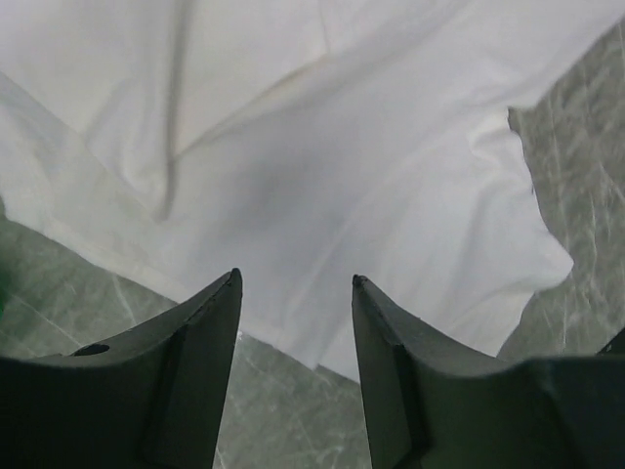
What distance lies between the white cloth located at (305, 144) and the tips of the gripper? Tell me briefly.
About 13.9 centimetres straight-line.

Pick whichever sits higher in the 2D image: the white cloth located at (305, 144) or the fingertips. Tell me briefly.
In the 2D image, the white cloth located at (305, 144) appears higher than the fingertips.

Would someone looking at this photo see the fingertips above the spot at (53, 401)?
Yes.

